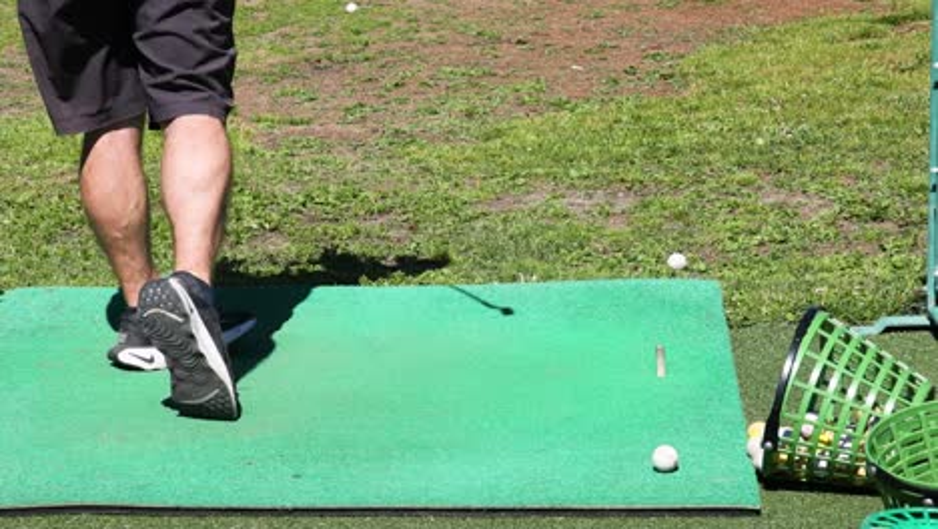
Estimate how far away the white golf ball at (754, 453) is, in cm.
419.5
